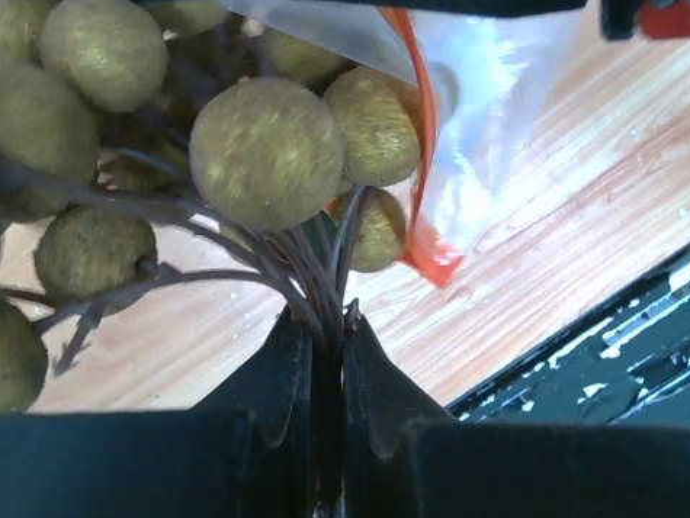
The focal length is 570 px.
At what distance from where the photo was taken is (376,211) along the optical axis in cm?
12.5

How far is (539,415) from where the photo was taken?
1.218ft

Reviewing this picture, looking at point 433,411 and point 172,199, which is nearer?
point 433,411

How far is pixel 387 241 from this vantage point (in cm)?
13.2

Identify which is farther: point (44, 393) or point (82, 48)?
point (44, 393)

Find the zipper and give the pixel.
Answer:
(427, 121)

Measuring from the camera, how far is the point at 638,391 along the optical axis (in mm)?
368

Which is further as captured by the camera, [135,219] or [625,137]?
[625,137]

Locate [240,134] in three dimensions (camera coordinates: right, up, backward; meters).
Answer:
(-0.017, 0.021, -0.094)

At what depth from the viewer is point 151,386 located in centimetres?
35.1

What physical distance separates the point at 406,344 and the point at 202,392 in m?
0.130

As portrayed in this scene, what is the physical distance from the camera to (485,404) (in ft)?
1.205

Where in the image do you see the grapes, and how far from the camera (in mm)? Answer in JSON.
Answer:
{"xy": [266, 150], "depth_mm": 94}

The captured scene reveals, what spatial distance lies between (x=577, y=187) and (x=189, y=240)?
0.230m

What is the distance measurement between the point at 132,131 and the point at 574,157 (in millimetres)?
286

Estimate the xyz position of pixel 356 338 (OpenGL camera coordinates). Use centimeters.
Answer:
(0.2, -1.6, -11.6)

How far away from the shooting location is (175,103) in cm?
10.6

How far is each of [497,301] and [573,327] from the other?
5.3cm

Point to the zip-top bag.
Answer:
[498, 70]

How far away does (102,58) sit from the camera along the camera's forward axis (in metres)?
0.090
